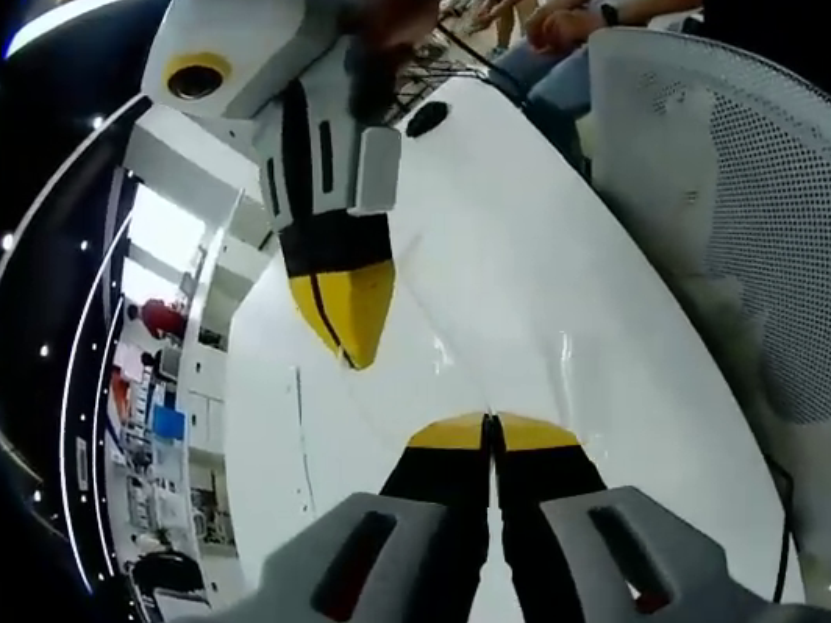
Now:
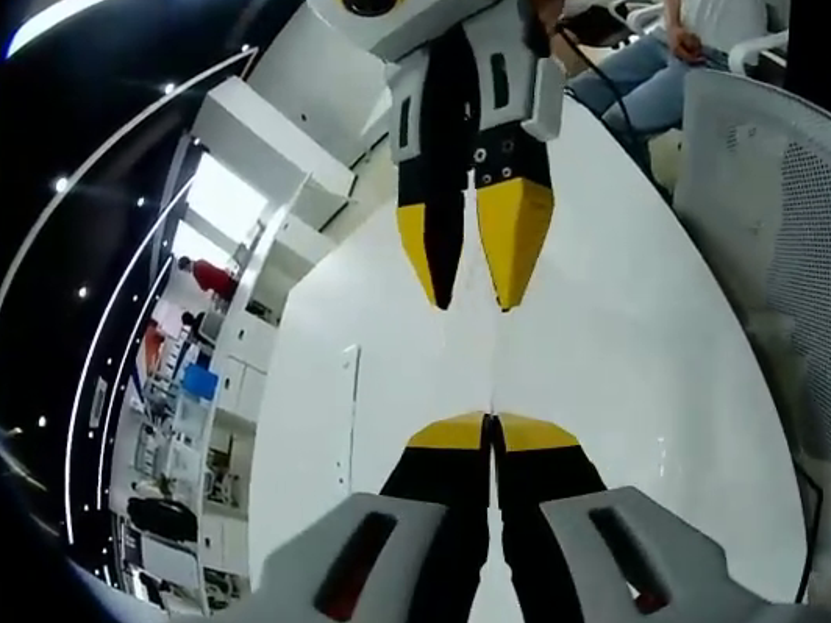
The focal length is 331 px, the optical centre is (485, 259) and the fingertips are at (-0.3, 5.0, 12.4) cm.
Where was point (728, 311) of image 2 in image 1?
[665, 291]
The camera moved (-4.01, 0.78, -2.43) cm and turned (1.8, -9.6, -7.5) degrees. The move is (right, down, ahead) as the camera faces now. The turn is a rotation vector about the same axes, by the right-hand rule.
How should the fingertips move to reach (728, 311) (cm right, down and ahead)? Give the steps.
Same point in image 1: (665, 291)
Lens distortion: too large to triangulate
Depth ≈ 24.7 cm
Right of the camera ≈ 23.0 cm
Down from the camera ≈ 4.9 cm
From the fingertips = (right, down, depth) - fingertips = (23.0, 4.9, 24.7) - (-0.3, 5.0, 12.4) = (23.3, -0.1, 12.3) cm
Between the fingers? no
